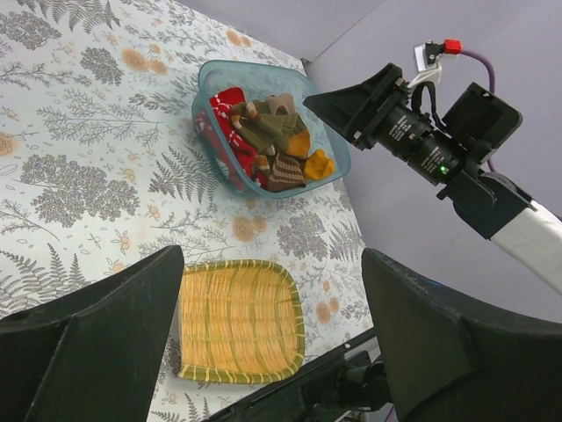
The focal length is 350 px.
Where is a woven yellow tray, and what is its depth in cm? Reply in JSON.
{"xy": [241, 311], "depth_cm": 49.5}
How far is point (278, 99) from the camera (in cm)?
63.8
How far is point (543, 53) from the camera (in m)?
0.63
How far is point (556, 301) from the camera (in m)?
0.61
